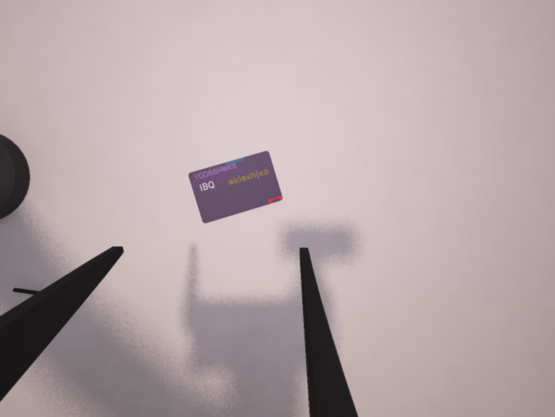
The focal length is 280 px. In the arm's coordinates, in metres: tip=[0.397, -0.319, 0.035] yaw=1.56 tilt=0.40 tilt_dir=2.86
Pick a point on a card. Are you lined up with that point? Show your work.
Card: pixel (235, 187)
Going straight down, the gripper lands at: (230, 230)
Gap right in the picture: about 0.005 m
Gap up in the picture: about 0.044 m
Picture right, in the arm's axes = (cos(yaw), sin(yaw)) = (cos(1.56), sin(1.56)) = (0.011, 1.000)
Picture up, in the arm's axes = (-sin(yaw), cos(yaw)) = (-1.000, 0.011)
Move = gap right * picture right + gap up * picture up = 0.005 * (0.011, 1.000) + 0.044 * (-1.000, 0.011) = (-0.044, 0.005) m
New position = tip + move = (0.397, -0.319) + (-0.044, 0.005) = (0.353, -0.314) m
Distance to move = sqrt((-0.044)^2 + 0.005^2) = 0.044 m
Lined up (within 0.02 m)? 0.044 >= 0.02, so no
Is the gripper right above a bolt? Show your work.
Bolt: pixel (25, 291)
Going straight down, the gripper lands at: (230, 230)
Gap right in the picture: about -0.195 m
Gap up in the picture: about -0.057 m
Picture right, in the arm's axes = (cos(yaw), sin(yaw)) = (cos(1.56), sin(1.56)) = (0.011, 1.000)
Picture up, in the arm's axes = (-sin(yaw), cos(yaw)) = (-1.000, 0.011)
Move = gap right * picture right + gap up * picture up = -0.195 * (0.011, 1.000) + (-0.057) * (-1.000, 0.011) = (0.055, -0.196) m
New position = tip + move = (0.397, -0.319) + (0.055, -0.196) = (0.452, -0.515) m
Distance to move = sqrt(0.055^2 + (-0.196)^2) = 0.204 m
Lined up (within 0.02 m)? 0.204 >= 0.02, so no
